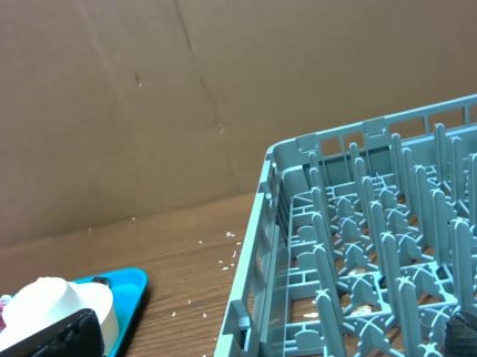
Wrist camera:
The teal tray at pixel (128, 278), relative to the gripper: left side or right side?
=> left
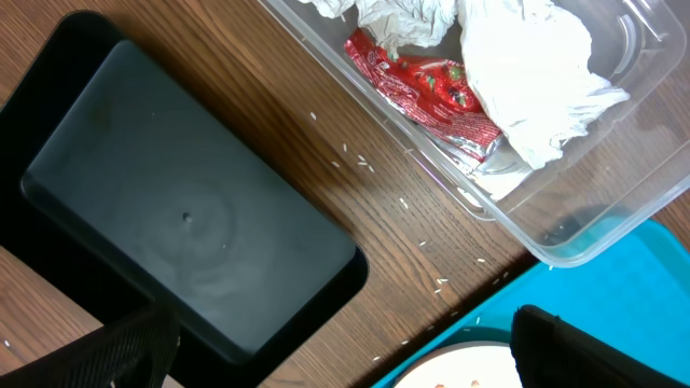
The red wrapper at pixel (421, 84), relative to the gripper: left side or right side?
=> right
